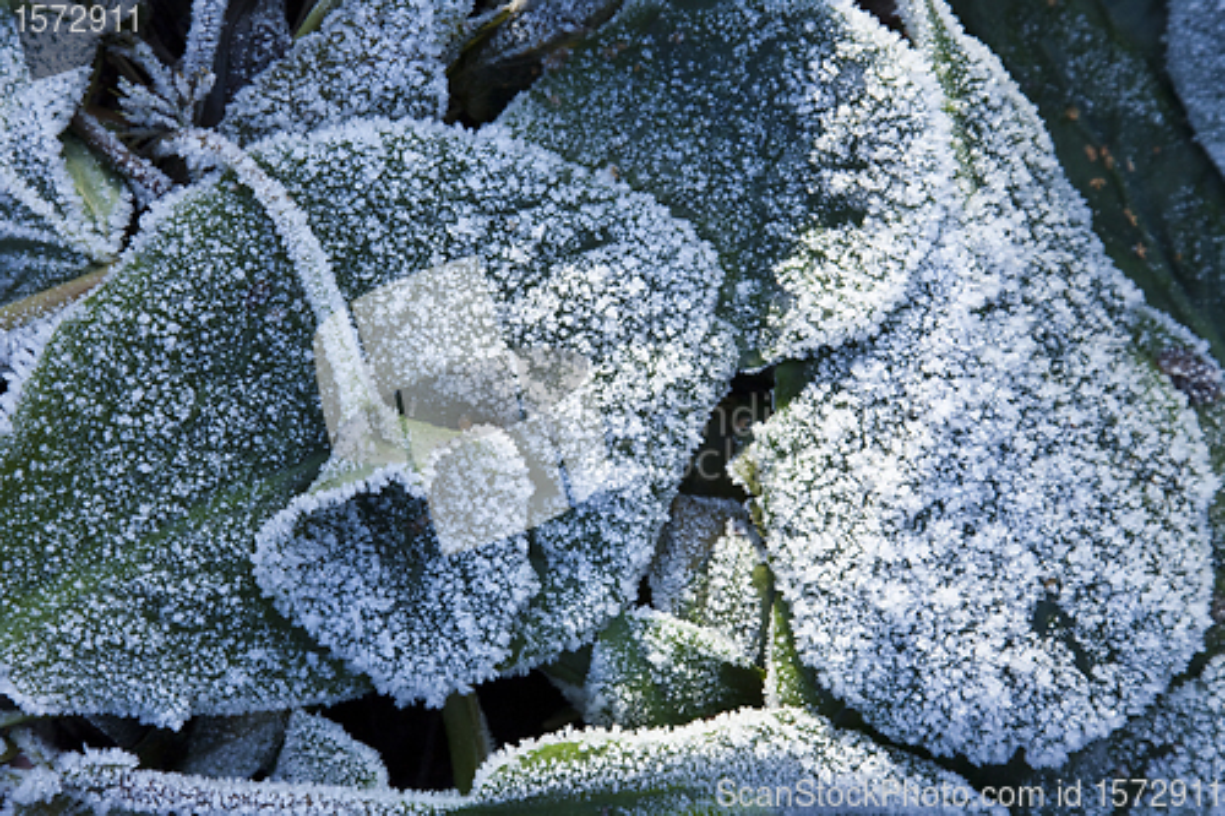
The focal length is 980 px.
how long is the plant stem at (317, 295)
I'd say 6.2 cm.
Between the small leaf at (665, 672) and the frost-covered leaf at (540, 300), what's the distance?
Around 6.9 cm, point to point.
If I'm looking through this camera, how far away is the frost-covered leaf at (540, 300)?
I'd say 17.2 cm.
